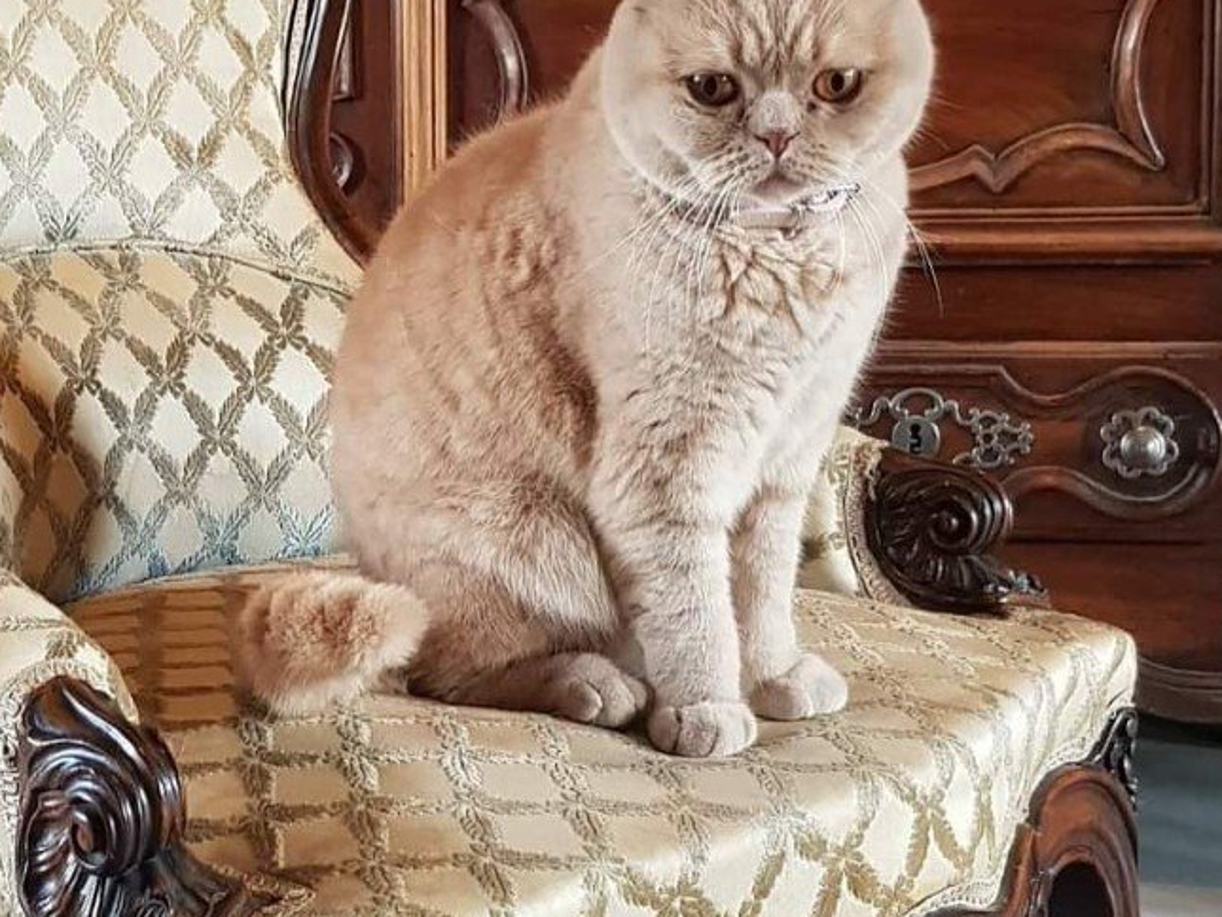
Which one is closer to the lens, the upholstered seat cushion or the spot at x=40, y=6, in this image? The upholstered seat cushion.
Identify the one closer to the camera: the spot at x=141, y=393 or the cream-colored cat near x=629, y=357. The cream-colored cat near x=629, y=357.
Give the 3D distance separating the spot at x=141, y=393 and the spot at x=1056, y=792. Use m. ~0.66 m.
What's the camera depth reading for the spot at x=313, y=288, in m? ~2.36 m.
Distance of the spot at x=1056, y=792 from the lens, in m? ~2.07 m.
